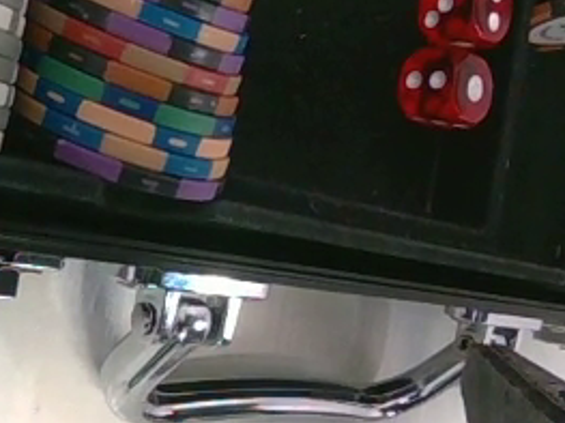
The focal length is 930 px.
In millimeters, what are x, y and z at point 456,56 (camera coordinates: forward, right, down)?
(237, 43, -39)

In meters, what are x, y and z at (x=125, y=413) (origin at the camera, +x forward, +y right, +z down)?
(0.189, -0.033, 0.042)

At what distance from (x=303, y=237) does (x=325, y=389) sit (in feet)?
0.235

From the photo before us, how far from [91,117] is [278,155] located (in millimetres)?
78

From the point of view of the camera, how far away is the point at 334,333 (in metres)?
0.245

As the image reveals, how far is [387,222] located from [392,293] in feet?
0.052

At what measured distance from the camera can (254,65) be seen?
20.5 centimetres

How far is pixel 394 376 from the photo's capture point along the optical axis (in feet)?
0.837

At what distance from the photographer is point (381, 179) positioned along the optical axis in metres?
0.240

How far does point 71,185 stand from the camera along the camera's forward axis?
0.138 m

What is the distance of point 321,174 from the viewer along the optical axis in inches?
8.80

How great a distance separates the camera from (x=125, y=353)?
17.9 centimetres

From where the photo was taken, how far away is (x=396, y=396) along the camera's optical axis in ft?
0.820

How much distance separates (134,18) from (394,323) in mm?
146

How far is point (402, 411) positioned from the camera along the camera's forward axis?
252 millimetres

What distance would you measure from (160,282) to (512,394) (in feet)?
0.209

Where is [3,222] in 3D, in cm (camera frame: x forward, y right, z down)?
(13.5, -4.2, 0.2)

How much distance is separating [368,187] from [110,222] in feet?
0.333
